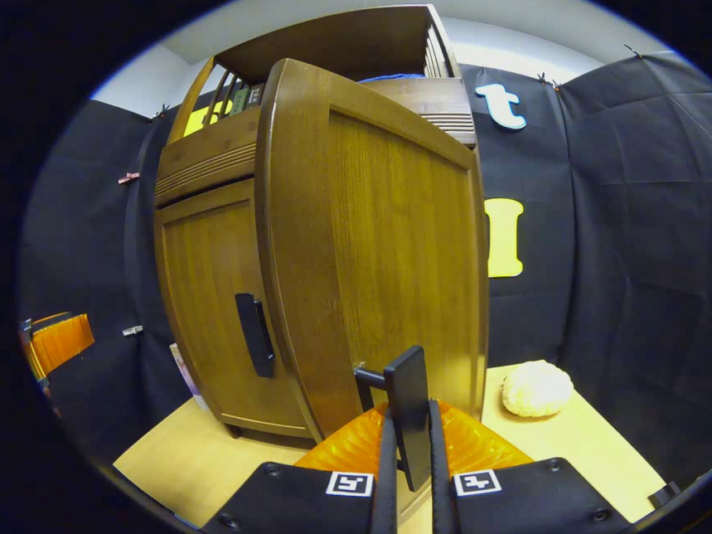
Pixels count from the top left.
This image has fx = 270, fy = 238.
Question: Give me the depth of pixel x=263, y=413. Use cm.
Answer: 18.1 cm

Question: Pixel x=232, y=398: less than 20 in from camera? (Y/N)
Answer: Y

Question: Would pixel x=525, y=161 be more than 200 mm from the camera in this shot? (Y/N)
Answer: Y

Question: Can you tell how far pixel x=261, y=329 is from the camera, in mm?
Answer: 150 mm

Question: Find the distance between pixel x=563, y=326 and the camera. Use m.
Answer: 0.359 m

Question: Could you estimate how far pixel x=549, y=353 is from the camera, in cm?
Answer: 36.7 cm

